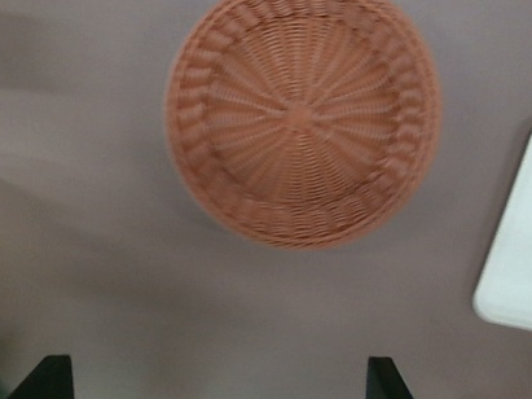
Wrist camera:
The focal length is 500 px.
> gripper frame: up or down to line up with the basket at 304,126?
Up
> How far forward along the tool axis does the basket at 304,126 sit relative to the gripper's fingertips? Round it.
43 cm
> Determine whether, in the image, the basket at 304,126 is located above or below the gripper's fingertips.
Above
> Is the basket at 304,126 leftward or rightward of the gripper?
Right
